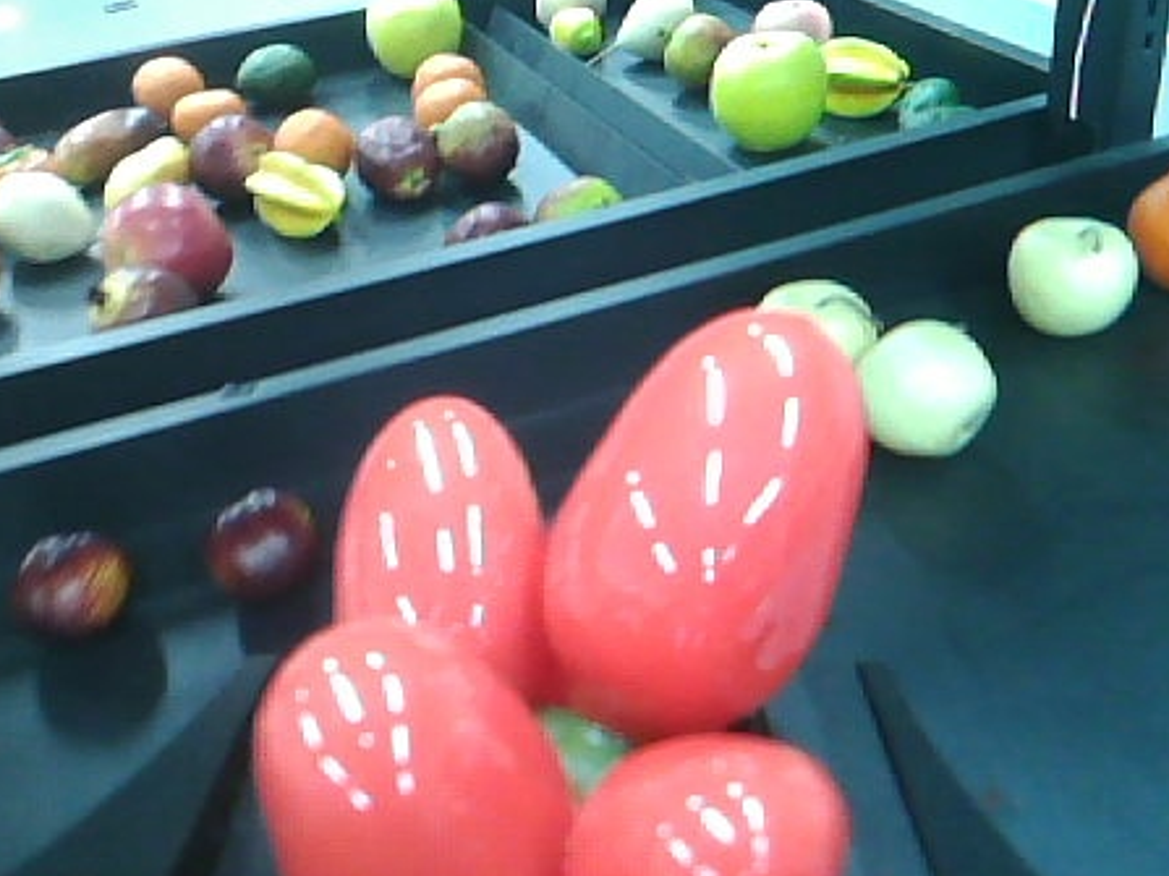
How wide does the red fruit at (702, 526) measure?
The red fruit at (702, 526): about 25 millimeters.

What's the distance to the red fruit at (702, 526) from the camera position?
108 millimeters from the camera.

